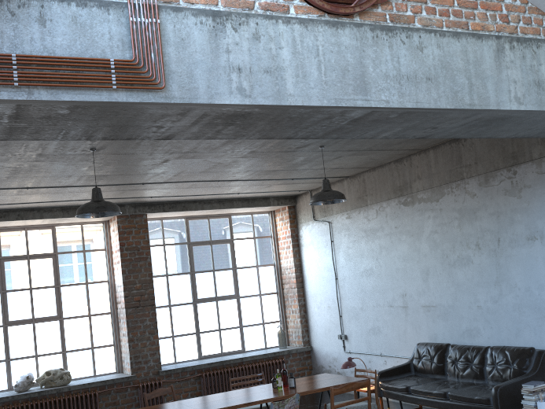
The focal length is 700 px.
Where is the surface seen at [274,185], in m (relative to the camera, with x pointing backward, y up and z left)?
(-12.46, 0.34, -0.05)

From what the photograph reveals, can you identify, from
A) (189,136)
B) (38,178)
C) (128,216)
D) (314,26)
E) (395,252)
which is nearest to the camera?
(314,26)

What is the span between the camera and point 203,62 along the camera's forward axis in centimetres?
483

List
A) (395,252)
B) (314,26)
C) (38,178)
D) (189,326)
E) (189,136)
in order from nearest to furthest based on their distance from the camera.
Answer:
(314,26), (189,136), (38,178), (395,252), (189,326)

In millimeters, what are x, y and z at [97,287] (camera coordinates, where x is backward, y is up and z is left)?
(-13280, -1560, 3275)

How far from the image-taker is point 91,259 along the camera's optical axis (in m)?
13.3

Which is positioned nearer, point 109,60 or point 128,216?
point 109,60

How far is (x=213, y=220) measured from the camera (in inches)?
567

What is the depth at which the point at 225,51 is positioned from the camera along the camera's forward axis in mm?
4908

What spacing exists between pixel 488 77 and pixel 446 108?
0.57 m

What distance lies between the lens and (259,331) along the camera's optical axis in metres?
14.5

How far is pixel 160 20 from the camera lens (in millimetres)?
4745

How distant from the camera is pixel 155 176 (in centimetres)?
1028

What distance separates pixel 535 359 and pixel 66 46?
6.37 meters

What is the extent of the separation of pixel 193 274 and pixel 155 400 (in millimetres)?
2700

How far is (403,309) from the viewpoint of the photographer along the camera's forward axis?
11.0 m

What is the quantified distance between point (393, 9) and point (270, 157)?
4.24m

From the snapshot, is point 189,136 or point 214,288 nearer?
point 189,136

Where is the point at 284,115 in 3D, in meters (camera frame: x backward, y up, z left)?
(-5.34, 0.68, -0.09)

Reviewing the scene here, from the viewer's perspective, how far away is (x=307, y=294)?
13997 millimetres

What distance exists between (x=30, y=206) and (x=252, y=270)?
467cm

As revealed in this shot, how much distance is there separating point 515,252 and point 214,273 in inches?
277

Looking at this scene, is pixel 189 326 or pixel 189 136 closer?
pixel 189 136
